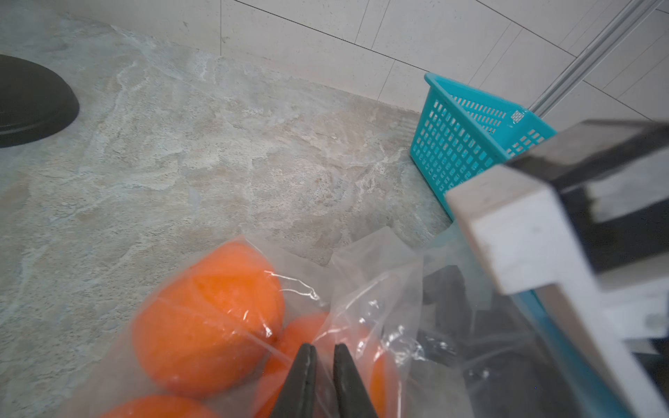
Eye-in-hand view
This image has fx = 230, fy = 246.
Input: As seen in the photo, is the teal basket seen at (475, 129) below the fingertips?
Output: No.
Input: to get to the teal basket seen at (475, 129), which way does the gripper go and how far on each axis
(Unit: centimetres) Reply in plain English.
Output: About 16.8 cm to the right, 5.4 cm up and 21.1 cm forward.
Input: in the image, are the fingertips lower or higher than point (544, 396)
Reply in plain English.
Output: In the image, the fingertips appear higher than point (544, 396).
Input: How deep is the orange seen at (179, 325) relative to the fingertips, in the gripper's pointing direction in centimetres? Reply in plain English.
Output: About 2.6 cm, forward only.
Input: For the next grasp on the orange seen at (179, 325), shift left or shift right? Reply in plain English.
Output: Pretty sure it's left.
